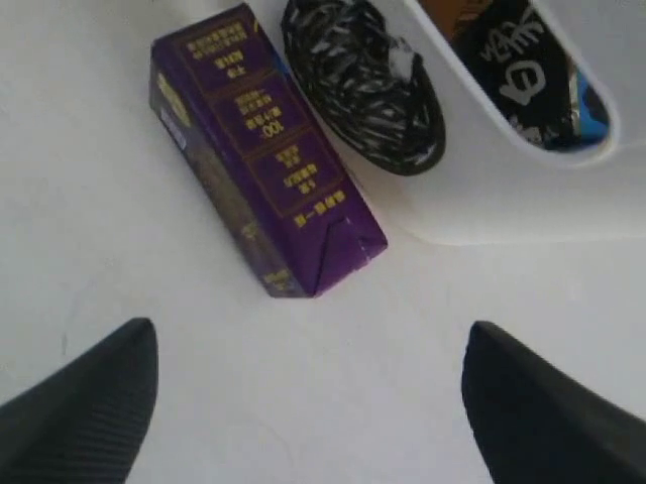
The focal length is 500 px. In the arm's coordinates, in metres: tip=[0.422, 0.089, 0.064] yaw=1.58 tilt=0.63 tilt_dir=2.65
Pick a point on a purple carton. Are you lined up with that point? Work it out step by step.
Purple carton: pixel (267, 152)
Going straight down, the gripper lands at: (252, 337)
Offset right in the picture ≈ -0.009 m (measured parallel to the ground, though from here the point appears right of the landing spot)
Offset up in the picture ≈ 0.056 m
Picture right, in the arm's axes = (cos(yaw), sin(yaw)) = (cos(1.58), sin(1.58)) = (-0.009, 1.000)
Picture up, in the arm's axes = (-sin(yaw), cos(yaw)) = (-1.000, -0.009)
Move = offset right * picture right + offset up * picture up = -0.009 * (-0.009, 1.000) + 0.056 * (-1.000, -0.009) = (-0.056, -0.010) m
Goal = tip + move = (0.422, 0.089) + (-0.056, -0.010) = (0.366, 0.079) m
Distance to move = sqrt((-0.056)^2 + (-0.010)^2) = 0.057 m
Lined up (within 0.02 m)? 0.057 >= 0.02, so no
